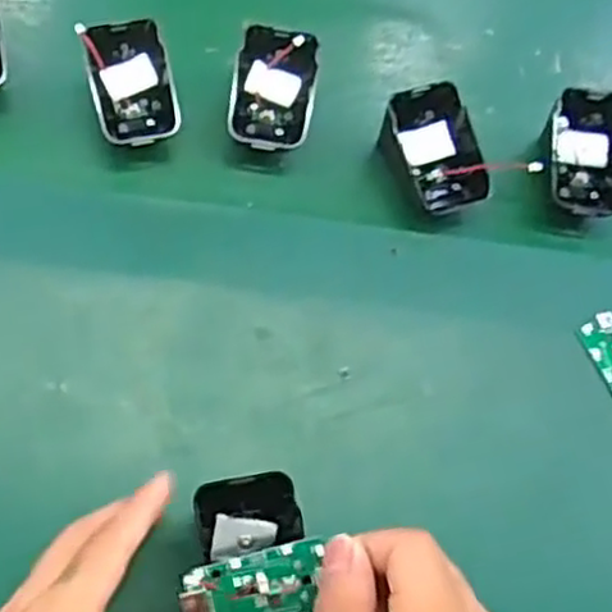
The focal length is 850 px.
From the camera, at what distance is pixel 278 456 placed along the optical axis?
0.405m

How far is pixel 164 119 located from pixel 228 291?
0.353 ft

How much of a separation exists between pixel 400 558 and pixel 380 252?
17.9 centimetres

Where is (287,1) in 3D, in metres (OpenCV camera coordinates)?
(-0.014, -0.192, 0.546)

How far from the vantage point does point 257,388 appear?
16.45 inches

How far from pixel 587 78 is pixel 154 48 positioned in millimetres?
277

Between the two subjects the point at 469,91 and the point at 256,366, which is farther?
the point at 469,91

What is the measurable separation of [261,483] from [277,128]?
0.700ft

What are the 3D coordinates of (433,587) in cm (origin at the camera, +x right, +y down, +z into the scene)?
(4.5, 10.3, 32.4)

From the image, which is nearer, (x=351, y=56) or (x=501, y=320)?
(x=501, y=320)

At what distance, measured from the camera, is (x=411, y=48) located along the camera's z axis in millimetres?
543

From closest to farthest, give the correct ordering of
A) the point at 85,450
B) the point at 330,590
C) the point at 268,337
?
the point at 330,590, the point at 85,450, the point at 268,337

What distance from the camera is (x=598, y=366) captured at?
0.461 m

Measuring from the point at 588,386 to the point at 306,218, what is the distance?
0.544 feet

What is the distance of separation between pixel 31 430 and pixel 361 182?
9.06 inches

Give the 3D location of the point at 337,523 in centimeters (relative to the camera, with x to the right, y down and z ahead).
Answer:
(1.3, 10.1, 40.1)

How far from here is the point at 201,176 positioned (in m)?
0.475

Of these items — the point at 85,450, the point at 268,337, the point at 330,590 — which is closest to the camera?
the point at 330,590

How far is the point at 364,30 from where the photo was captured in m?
0.544

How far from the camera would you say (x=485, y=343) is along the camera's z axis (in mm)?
456

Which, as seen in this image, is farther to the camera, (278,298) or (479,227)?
(479,227)

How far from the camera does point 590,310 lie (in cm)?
48.0

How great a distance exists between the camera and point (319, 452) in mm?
410
